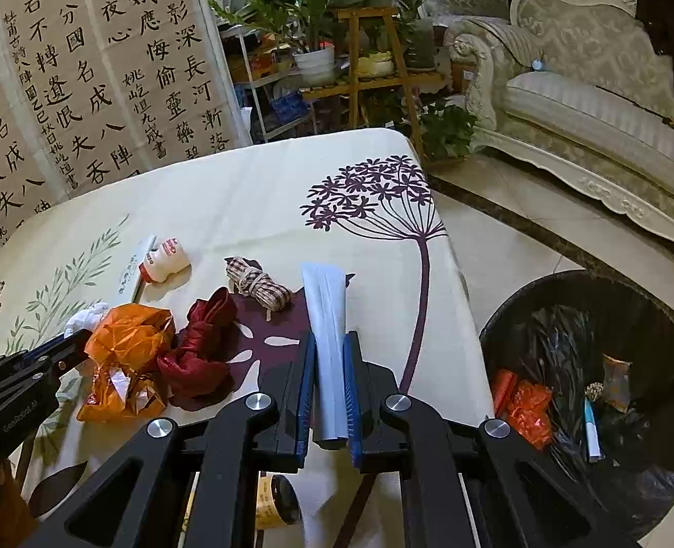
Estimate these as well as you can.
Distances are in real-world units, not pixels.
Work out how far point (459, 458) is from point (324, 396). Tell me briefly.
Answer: They're about 2.0 inches apart.
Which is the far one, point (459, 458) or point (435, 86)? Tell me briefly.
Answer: Point (435, 86) is the farther one.
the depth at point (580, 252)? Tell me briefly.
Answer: Roughly 37.9 inches.
